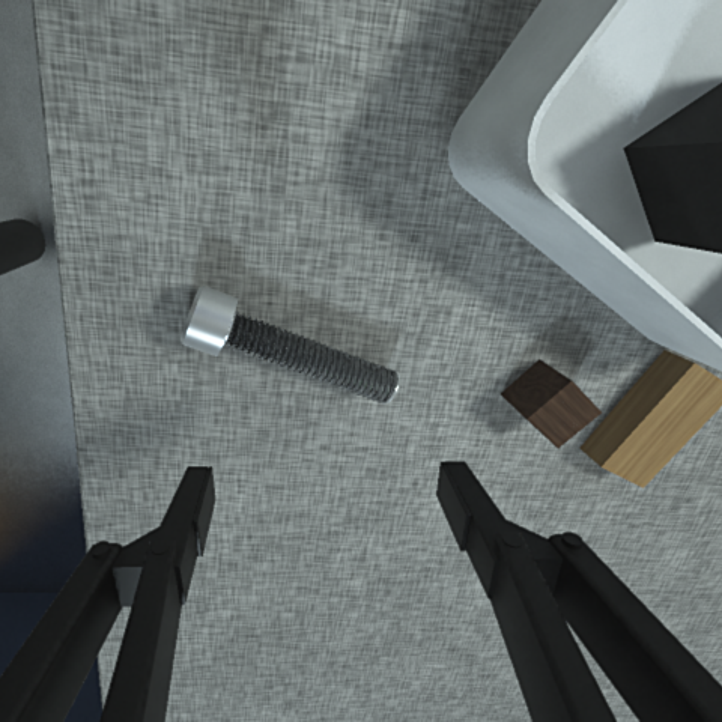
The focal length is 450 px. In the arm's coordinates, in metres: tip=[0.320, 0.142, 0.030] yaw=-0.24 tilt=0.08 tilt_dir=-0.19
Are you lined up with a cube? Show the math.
Cube: at (715, 170)
Where the gripper would land: (300, 367)
Error right in the image ≈ 0.168 m
Error up in the image ≈ 0.092 m
Image right, in the arm's axes = (cos(yaw), sin(yaw)) = (cos(-0.24), sin(-0.24)) = (0.971, -0.238)
Image up, in the arm's axes = (-sin(yaw), cos(yaw)) = (0.238, 0.971)
Move = error right × image right + error up × image up = 0.168 × (0.971, -0.238) + 0.092 × (0.238, 0.971) = (0.185, 0.049) m
Target = tip + move = (0.320, 0.142) + (0.185, 0.049) = (0.505, 0.191) m
Length of the move = √(0.185² + 0.049²) = 0.191 m
Lined up (within 0.02 m)? 0.191 ≥ 0.02, so no
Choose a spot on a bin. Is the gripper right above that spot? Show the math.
Bin: at (596, 172)
Where the gripper would land: (300, 367)
Error right in the image ≈ 0.150 m
Error up in the image ≈ 0.091 m
Image right, in the arm's axes = (cos(yaw), sin(yaw)) = (cos(-0.24), sin(-0.24)) = (0.971, -0.238)
Image up, in the arm's axes = (-sin(yaw), cos(yaw)) = (0.238, 0.971)
Move = error right × image right + error up × image up = 0.150 × (0.971, -0.238) + 0.091 × (0.238, 0.971) = (0.167, 0.053) m
Target = tip + move = (0.320, 0.142) + (0.167, 0.053) = (0.487, 0.195) m
Length of the move = √(0.167² + 0.053²) = 0.175 m
Lined up (within 0.02 m)? 0.175 ≥ 0.02, so no
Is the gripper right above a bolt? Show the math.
Bolt: at (282, 348)
Where the gripper would land: (300, 367)
Error right in the image ≈ -0.010 m
Error up in the image ≈ 0.014 m
Image right, in the arm's axes = (cos(yaw), sin(yaw)) = (cos(-0.24), sin(-0.24)) = (0.971, -0.238)
Image up, in the arm's axes = (-sin(yaw), cos(yaw)) = (0.238, 0.971)
Move = error right × image right + error up × image up = -0.010 × (0.971, -0.238) + 0.014 × (0.238, 0.971) = (-0.006, 0.016) m
Target = tip + move = (0.320, 0.142) + (-0.006, 0.016) = (0.314, 0.158) m
Length of the move = √((-0.006)² + 0.016²) = 0.017 m
Lined up (within 0.02 m)? 0.017 < 0.02, so yes
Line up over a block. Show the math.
Block: at (551, 402)
Where the gripper would land: (300, 367)
Error right in the image ≈ 0.133 m
Error up in the image ≈ -0.022 m
Image right, in the arm's axes = (cos(yaw), sin(yaw)) = (cos(-0.24), sin(-0.24)) = (0.971, -0.238)
Image up, in the arm's axes = (-sin(yaw), cos(yaw)) = (0.238, 0.971)
Move = error right × image right + error up × image up = 0.133 × (0.971, -0.238) + (-0.022) × (0.238, 0.971) = (0.124, -0.053) m
Target = tip + move = (0.320, 0.142) + (0.124, -0.053) = (0.444, 0.089) m
Length of the move = √(0.124² + (-0.053)²) = 0.135 m
Lined up before moving (within 0.02 m)? 0.135 ≥ 0.02, so no
